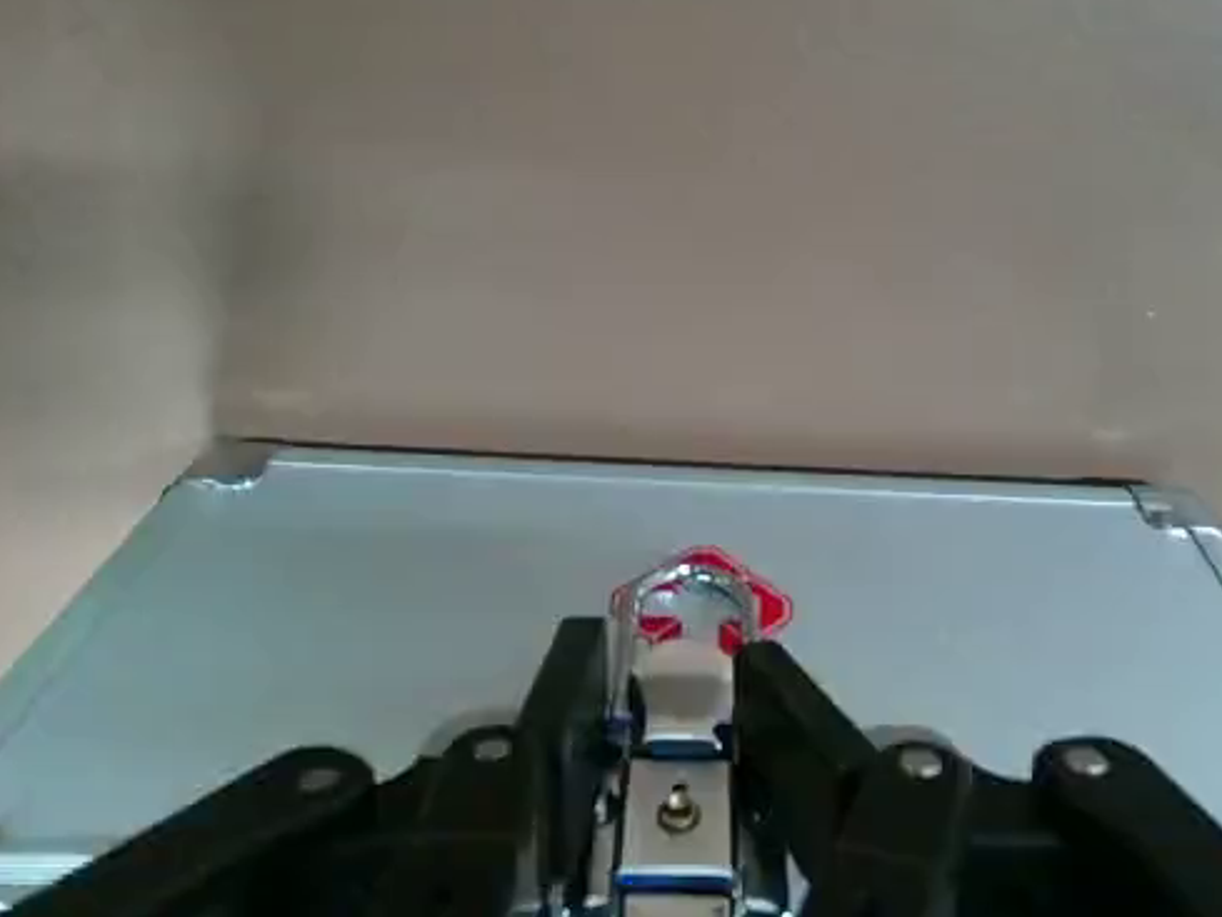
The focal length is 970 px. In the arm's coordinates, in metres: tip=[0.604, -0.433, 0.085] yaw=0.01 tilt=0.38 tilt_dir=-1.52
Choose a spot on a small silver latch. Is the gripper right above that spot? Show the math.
Small silver latch: pixel (678, 733)
Going straight down, the gripper lands at: (685, 672)
Gap right in the image ≈ 0.000 m
Gap up in the image ≈ -0.003 m
Image right, in the arm's axes = (cos(yaw), sin(yaw)) = (cos(0.01), sin(0.01)) = (1.000, 0.010)
Image up, in the arm's axes = (-sin(yaw), cos(yaw)) = (-0.010, 1.000)
Move = gap right * image right + gap up * image up = 0.000 * (1.000, 0.010) + (-0.003) * (-0.010, 1.000) = (0.000, -0.003) m
Target = tip + move = (0.604, -0.433) + (0.000, -0.003) = (0.604, -0.436) m
Length of the move = sqrt(0.000^2 + (-0.003)^2) = 0.003 m
Lined up (within 0.02 m)? 0.003 < 0.02, so yes
